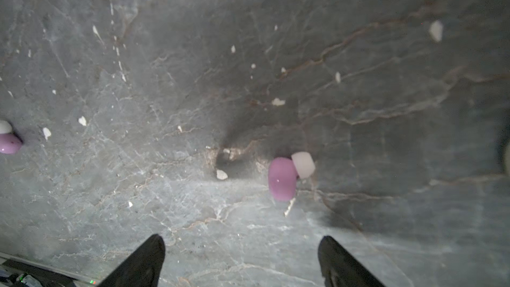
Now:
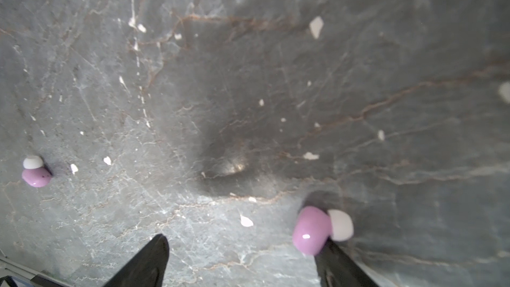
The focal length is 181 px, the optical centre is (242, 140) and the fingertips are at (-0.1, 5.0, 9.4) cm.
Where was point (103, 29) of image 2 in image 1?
out of view
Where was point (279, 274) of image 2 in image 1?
[252, 225]
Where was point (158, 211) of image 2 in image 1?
[137, 172]
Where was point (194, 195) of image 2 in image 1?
[172, 151]
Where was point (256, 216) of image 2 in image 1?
[230, 168]
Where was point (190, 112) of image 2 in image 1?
[166, 62]
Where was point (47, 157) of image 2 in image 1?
[16, 122]
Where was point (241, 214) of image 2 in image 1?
[217, 167]
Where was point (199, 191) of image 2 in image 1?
[176, 147]
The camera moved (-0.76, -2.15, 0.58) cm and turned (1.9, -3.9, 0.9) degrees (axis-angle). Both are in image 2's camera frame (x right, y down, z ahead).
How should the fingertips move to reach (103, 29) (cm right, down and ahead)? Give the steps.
Same point in image 1: out of view, so can't triangulate
Depth by eye ≈ 9.6 cm
Right of the camera ≈ -7.4 cm
Down from the camera ≈ -5.6 cm
From the fingertips = (right, down, depth) - fingertips = (-7.4, -5.6, 9.6) - (-0.1, 5.0, 9.4) = (-7.3, -10.6, 0.2) cm
Is that point where the fingertips would close? no
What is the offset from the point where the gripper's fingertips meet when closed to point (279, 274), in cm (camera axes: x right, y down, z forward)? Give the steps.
Same point in image 1: (252, 225)
Lens distortion: small
Without the rotation = (252, 225) rotated by (-1.9, 3.9, -0.9) degrees = (266, 233)
Disparity in y = 233 - 274 = -41 px
Pixels from centre = 233 - 140 = 93 px
Depth = (focal length · move down - pixels from centre · move ahead) / disparity = (181 · (-2.15) - 93 · 0.58) / (-41) = (-389.15 - 53.94) / (-41) = -443.09 / (-41) = 10.8 cm
Right of the camera ≈ 2.2 cm
Down from the camera ≈ 7.5 cm
From the fingertips = (right, down, depth) - fingertips = (2.2, 7.5, 10.8) - (-0.1, 5.0, 9.4) = (2.3, 2.5, 1.4) cm
Is that point where the fingertips would close? no
